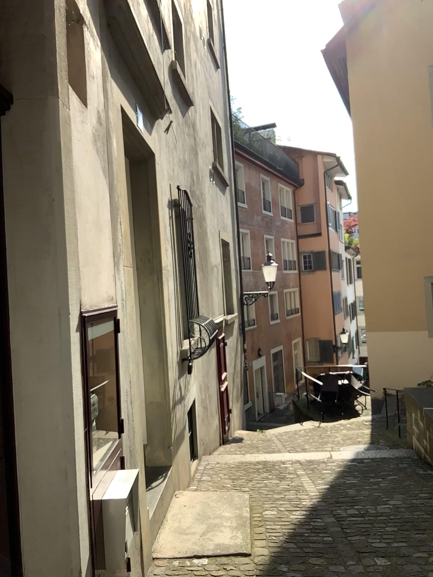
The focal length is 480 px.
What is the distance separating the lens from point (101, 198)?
234cm

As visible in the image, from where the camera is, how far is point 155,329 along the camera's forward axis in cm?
430

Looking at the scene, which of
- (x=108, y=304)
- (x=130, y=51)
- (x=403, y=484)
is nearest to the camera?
(x=108, y=304)

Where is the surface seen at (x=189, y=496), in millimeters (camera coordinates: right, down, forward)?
(-236, 1767, 4082)

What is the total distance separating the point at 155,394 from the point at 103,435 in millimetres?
1691

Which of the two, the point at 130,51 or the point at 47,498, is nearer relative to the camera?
the point at 47,498

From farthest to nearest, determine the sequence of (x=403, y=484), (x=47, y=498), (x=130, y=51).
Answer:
(x=403, y=484) > (x=130, y=51) > (x=47, y=498)

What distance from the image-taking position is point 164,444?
4.25 metres

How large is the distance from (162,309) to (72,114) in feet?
8.12

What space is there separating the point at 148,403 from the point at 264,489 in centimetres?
132

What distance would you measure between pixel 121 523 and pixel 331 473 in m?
3.23

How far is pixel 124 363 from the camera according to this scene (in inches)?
108

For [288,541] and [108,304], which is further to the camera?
[288,541]

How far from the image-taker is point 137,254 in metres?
4.34

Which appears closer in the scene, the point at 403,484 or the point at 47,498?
the point at 47,498

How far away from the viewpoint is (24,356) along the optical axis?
1.77 meters

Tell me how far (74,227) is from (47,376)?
572 mm

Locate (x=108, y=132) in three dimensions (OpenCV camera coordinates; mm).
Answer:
(-573, -809, 2539)

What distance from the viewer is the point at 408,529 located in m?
3.44

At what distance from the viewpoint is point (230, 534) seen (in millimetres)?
3348

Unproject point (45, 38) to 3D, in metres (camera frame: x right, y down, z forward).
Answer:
(-0.63, -0.92, 1.78)

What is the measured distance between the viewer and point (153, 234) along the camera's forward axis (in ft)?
14.6

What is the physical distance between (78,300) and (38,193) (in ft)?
1.41
